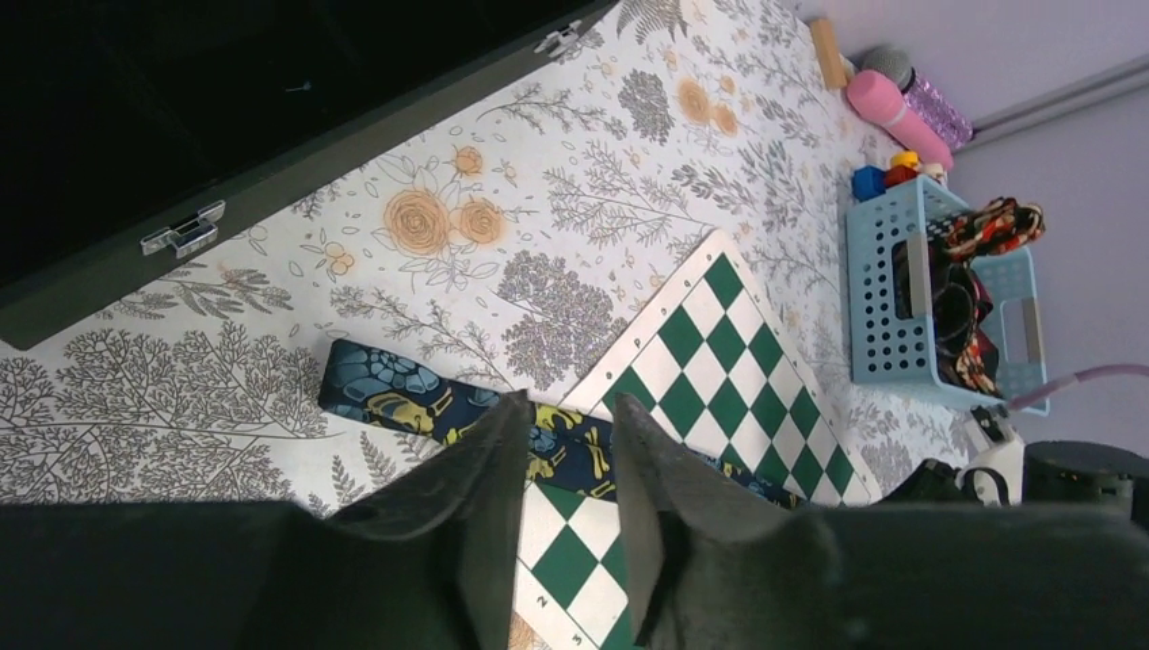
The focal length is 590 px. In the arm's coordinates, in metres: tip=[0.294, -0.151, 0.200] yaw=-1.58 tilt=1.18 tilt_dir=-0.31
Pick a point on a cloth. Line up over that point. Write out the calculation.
Cloth: pixel (381, 389)
Where the gripper would land: (357, 427)
Offset right in the image: about 0.002 m
Offset up in the image: about 0.017 m
Image right, in the arm's axes = (cos(yaw), sin(yaw)) = (cos(-1.58), sin(-1.58)) = (-0.009, -1.000)
Image up, in the arm's axes = (-sin(yaw), cos(yaw)) = (1.000, -0.009)
Move = offset right * image right + offset up * image up = 0.002 * (-0.009, -1.000) + 0.017 * (1.000, -0.009) = (0.017, -0.002) m
Target = tip + move = (0.294, -0.151) + (0.017, -0.002) = (0.311, -0.153) m
Length of the move = sqrt(0.017^2 + (-0.002)^2) = 0.017 m
Lined up before the move (within 0.02 m)? 0.017 < 0.02, so yes
